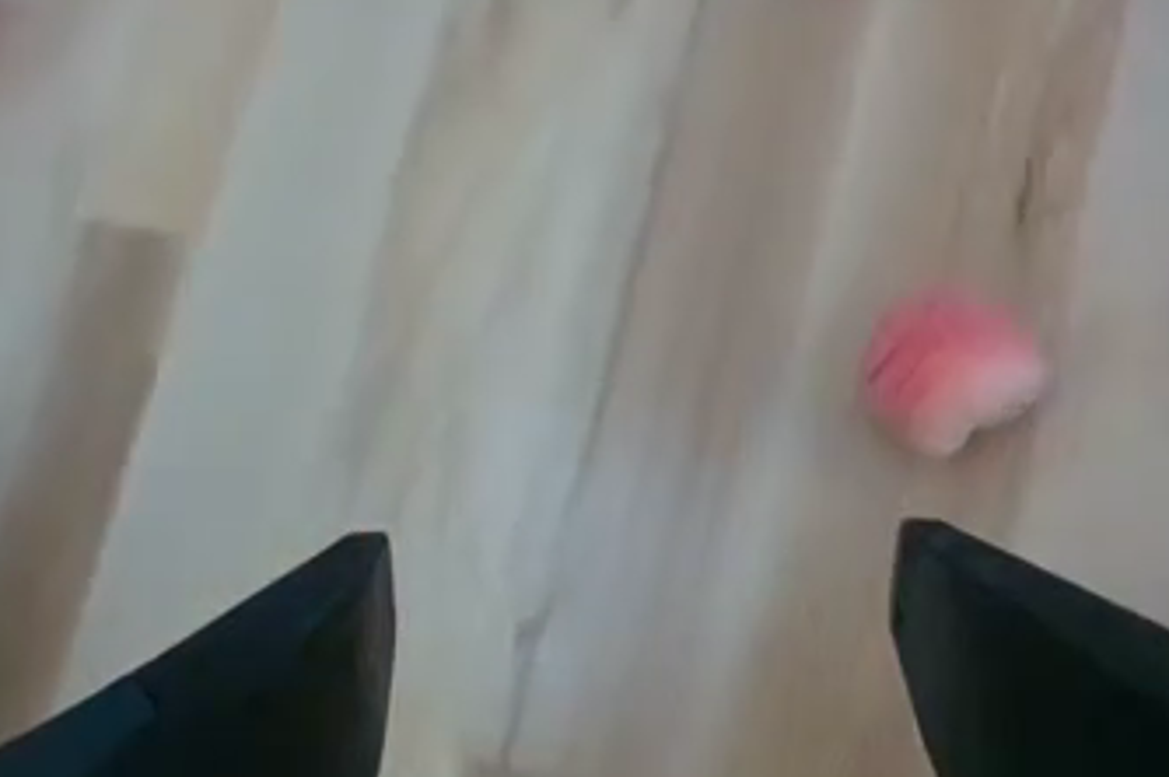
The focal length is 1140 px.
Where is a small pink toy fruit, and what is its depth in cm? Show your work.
Location: (946, 369)
Endpoints: (869, 412), (1021, 325)
Span in the image = √((1021 − 869)² + (412 − 325)²) = 175 px
Real span ≈ 2.7 cm
Distance from the camera = focal length × real span / span in the image = 1140 × 2.7 / 175 = 17.6 cm
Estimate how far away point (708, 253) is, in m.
0.215
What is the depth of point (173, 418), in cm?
24.4
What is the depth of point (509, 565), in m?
0.215
